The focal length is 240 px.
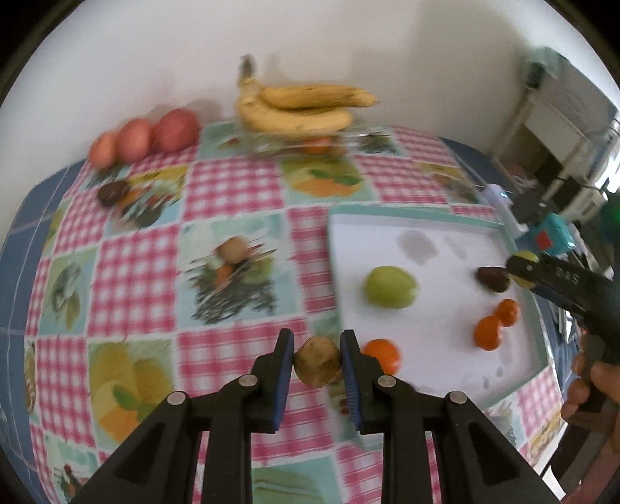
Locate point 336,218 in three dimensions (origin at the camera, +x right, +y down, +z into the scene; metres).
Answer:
(0.025, -0.059, 0.254)

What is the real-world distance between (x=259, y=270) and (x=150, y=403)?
0.561 ft

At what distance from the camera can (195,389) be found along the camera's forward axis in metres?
0.170

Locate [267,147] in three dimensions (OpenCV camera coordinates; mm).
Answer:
(-61, -164, 276)

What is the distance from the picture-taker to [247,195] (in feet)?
0.875

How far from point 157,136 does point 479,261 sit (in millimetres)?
516

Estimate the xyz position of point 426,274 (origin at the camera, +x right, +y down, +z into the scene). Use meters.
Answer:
(0.129, 0.002, 0.252)

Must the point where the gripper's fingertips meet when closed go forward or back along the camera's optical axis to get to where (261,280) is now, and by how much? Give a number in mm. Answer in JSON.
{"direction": "forward", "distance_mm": 96}

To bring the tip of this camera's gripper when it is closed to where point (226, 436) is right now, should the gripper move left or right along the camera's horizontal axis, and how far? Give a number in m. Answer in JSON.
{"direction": "left", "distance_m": 0.023}

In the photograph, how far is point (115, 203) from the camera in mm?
236

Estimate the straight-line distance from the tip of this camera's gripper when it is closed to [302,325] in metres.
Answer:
0.083

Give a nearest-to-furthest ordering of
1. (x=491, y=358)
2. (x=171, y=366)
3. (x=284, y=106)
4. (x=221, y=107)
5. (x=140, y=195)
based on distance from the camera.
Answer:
(x=171, y=366), (x=491, y=358), (x=140, y=195), (x=284, y=106), (x=221, y=107)

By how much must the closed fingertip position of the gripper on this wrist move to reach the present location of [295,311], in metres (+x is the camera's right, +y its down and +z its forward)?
(-0.016, 0.001, 0.087)

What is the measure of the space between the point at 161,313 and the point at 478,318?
0.350 m

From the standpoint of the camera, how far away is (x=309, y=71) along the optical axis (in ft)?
1.020

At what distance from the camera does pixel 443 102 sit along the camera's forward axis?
1.243ft

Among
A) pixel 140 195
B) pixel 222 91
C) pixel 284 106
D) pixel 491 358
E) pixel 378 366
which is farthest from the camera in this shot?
pixel 222 91

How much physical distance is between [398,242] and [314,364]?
0.673 ft

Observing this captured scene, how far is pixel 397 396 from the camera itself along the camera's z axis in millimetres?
65

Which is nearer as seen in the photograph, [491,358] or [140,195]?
[491,358]

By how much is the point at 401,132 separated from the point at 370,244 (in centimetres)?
32.9

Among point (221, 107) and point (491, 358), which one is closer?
point (491, 358)

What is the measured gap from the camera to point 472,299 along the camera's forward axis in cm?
24.7

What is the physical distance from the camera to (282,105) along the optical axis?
0.270m

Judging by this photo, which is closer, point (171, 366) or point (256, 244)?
point (171, 366)

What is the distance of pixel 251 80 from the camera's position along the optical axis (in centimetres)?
23.6

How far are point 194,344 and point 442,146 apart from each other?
1.884 feet
